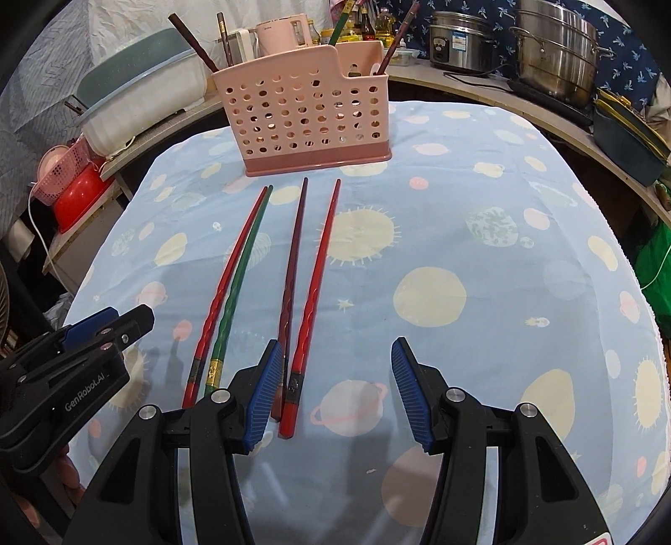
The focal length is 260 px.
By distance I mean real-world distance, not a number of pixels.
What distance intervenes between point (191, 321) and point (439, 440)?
19.2 cm

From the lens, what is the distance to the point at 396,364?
4.39 inches

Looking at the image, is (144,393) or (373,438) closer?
(373,438)

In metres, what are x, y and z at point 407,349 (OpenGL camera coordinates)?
(0.030, -0.029, -0.105)

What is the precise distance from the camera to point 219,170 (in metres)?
0.32

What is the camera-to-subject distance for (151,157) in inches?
18.87

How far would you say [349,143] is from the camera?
26.4 centimetres

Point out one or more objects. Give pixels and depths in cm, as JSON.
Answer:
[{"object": "planet-print tablecloth", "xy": [482, 209], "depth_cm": 20.7}, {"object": "pink perforated holder", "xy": [305, 112], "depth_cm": 23.1}]

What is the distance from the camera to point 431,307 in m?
0.16

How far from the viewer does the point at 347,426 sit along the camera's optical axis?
129 millimetres

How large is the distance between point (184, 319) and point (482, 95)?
71.5cm

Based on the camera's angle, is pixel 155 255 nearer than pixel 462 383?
No

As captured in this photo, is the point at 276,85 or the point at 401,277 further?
the point at 276,85

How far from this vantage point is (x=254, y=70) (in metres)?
0.19

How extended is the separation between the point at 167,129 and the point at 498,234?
0.68 metres

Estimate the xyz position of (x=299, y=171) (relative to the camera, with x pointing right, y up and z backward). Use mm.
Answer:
(-45, 131, -287)

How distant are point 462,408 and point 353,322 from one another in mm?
104

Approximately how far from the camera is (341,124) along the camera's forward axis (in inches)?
9.62
